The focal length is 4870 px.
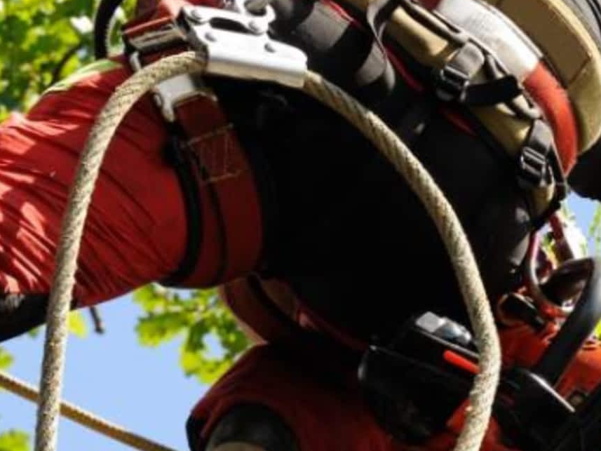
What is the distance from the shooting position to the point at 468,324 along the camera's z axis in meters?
7.92

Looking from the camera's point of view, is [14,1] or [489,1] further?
[14,1]

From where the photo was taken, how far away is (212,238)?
7255mm

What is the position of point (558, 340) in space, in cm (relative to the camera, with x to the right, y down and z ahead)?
(41, 18, 770)

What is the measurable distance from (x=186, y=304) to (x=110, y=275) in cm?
1045

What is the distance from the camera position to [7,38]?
57.0 ft

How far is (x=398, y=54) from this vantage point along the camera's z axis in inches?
296

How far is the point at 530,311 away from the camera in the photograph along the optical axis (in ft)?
26.4

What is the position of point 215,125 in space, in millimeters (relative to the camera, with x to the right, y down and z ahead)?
(-124, -147, 7140)

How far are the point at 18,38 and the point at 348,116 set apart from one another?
10.5 m

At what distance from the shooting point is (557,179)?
25.5 feet

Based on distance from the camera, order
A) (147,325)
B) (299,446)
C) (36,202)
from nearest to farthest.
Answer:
(36,202), (299,446), (147,325)

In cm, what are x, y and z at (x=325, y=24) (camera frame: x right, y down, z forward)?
(4, -31, 739)

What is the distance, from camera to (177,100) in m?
7.00

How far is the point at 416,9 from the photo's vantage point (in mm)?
7498

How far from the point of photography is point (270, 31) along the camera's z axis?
24.2 feet

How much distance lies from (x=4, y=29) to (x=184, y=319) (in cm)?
122

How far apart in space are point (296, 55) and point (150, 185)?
32 centimetres

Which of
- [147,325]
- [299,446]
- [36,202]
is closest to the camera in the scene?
[36,202]

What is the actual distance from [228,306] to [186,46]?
58.3 inches

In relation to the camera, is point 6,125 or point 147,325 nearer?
point 6,125

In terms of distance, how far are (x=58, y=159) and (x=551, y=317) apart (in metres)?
1.42
